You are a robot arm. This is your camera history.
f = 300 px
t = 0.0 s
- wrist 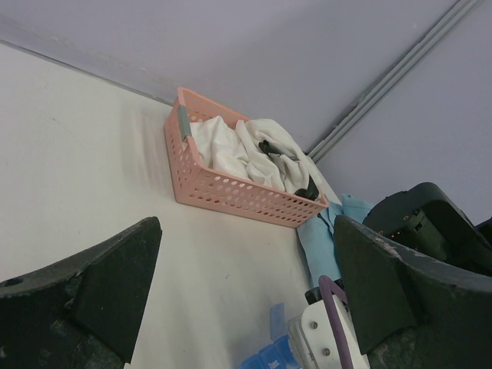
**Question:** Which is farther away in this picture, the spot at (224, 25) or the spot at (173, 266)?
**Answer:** the spot at (224, 25)

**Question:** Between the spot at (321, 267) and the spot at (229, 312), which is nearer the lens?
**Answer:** the spot at (229, 312)

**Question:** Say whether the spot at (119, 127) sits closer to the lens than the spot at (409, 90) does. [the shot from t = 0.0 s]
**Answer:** yes

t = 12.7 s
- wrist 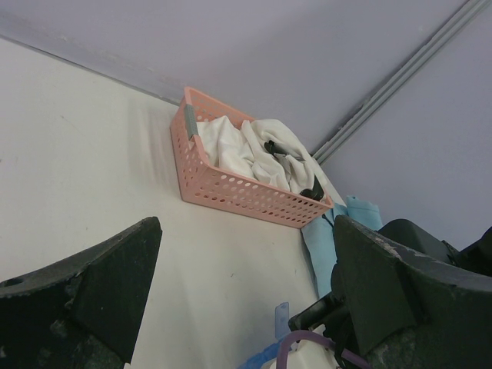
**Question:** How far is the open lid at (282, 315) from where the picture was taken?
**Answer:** 0.354 m

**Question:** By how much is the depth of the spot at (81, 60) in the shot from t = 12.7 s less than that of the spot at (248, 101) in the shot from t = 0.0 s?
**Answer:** 0.219 m

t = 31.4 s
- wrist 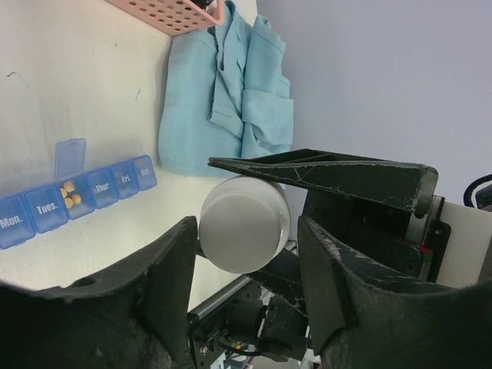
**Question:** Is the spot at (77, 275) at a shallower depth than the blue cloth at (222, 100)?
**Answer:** yes

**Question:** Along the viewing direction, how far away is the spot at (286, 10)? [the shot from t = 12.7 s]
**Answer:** 0.608 m

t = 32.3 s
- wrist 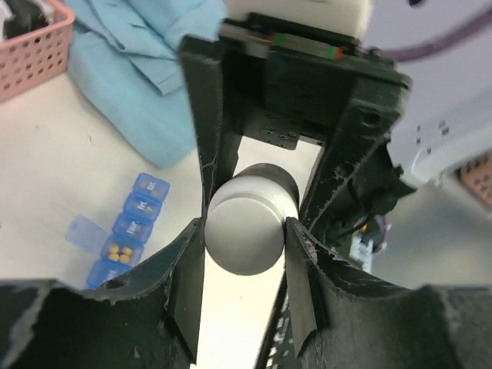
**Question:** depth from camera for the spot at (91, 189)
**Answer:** 0.348 m

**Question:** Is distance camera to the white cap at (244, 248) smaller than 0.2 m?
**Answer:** yes

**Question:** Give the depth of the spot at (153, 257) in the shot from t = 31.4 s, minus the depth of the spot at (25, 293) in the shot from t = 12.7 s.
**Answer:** 0.031 m

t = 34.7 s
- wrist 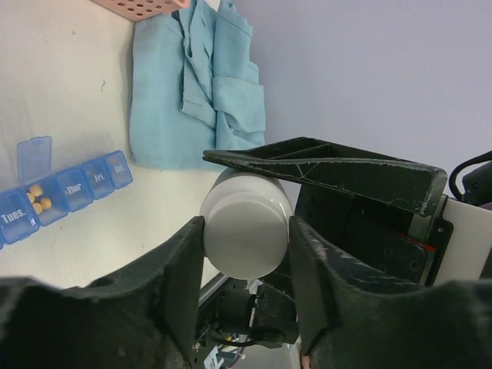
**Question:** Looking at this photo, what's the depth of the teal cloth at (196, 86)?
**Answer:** 0.484 m

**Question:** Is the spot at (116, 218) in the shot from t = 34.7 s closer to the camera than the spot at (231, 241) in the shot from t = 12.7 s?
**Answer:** yes

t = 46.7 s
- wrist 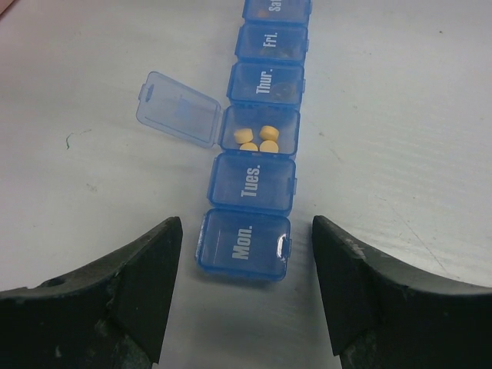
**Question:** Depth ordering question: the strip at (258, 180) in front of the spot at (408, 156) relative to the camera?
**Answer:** yes

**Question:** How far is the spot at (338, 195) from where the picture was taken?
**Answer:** 0.155 m

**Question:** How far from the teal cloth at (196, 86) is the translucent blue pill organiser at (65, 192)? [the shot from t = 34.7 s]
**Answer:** 0.283 m

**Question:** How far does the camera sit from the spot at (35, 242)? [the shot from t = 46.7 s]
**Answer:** 0.158 m

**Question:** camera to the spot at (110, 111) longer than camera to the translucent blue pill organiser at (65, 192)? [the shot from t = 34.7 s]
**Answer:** yes

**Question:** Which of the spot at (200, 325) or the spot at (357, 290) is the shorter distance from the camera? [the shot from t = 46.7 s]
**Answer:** the spot at (357, 290)

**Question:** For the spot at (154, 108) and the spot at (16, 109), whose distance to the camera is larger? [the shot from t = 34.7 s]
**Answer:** the spot at (154, 108)

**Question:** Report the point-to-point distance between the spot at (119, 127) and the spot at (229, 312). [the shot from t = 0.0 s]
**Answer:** 0.328 m

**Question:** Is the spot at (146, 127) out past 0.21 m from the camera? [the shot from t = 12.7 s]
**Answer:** yes

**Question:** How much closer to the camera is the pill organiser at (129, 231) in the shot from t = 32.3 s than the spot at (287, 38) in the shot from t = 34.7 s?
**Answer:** 0.337 m

